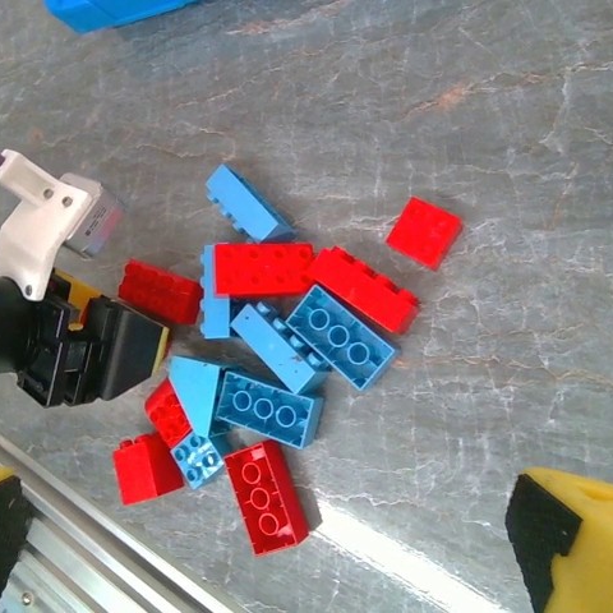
Prompt: The gripper's maximum opening is 3 inches. Is the small red studded plastic brick at x=250, y=271 narrow enough to go between the fingers?
Response: yes

Prompt: At a 0.9 inches opening, is the red lego at x=424, y=233 too wide for the gripper fingers?
Response: yes

Prompt: Which horizontal direction does the light blue brick at x=250, y=213 take toward the red lego at x=424, y=233 in this image, right or left?
Response: right

Prompt: Judging by the photo, is the small red studded plastic brick at x=250, y=271 more to the left or more to the right than the red lego at x=424, y=233?
Response: left

Prompt: Compared with 2 inches, is the light blue brick at x=250, y=213 narrower?
Response: yes

